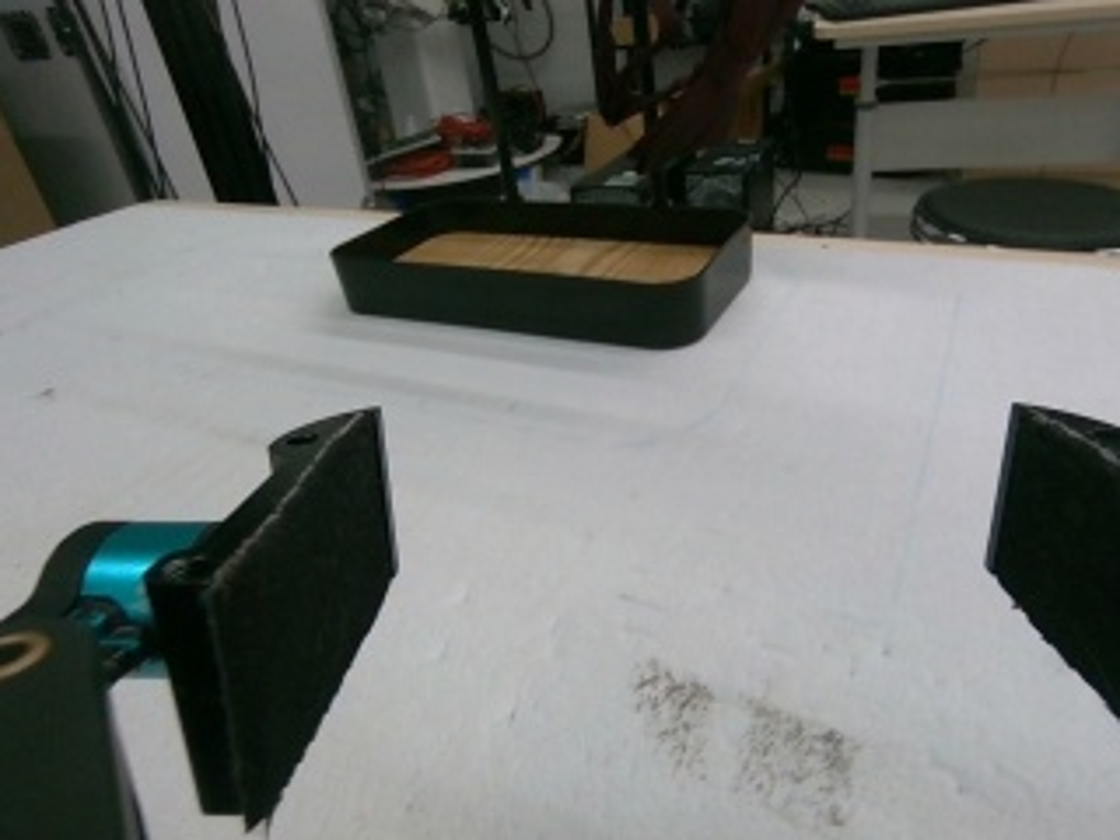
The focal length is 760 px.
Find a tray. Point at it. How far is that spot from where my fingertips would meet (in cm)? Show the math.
Where the fingertips would meet: pixel (671, 463), depth ~ 11.2 cm
Tray: pixel (516, 281), depth ~ 32.9 cm
Forward = object depth - fingertip depth = 32.9 - 11.2 = 21.7 cm
Right of the fingertips ~ -5.0 cm
Down from the fingertips ~ -6.6 cm
Straight-line distance = sqrt(forward**2 + right**2 + down**2) = sqrt(21.7**2 + (-5.0)**2 + (-6.6)**2) = 23.2 cm
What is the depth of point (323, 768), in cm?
16.7
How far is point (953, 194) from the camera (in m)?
1.127
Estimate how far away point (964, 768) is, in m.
0.151
